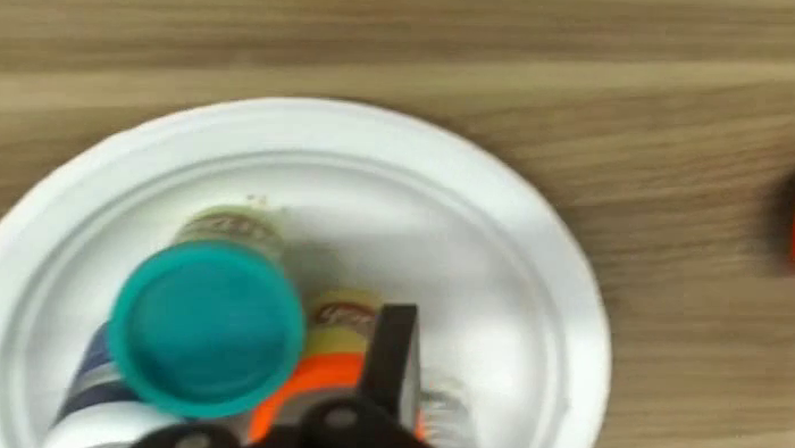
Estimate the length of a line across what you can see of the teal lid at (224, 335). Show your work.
Real size ≈ 4.9 cm
Edges: (117, 300), (297, 360)
Size in the image = √((297 − 117)² + (360 − 300)²) = 190 px
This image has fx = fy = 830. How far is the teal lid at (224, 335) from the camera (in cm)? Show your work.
Distance from the camera = focal length × real size ÷ size in the image = 830 × 4.9 ÷ 190 = 21.4 cm
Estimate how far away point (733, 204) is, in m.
0.298
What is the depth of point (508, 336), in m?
0.303
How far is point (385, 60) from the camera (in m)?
0.256
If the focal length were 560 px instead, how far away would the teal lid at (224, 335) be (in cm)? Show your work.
Distance from the camera = focal length × real size ÷ size in the image = 560 × 4.9 ÷ 190 = 14.4 cm
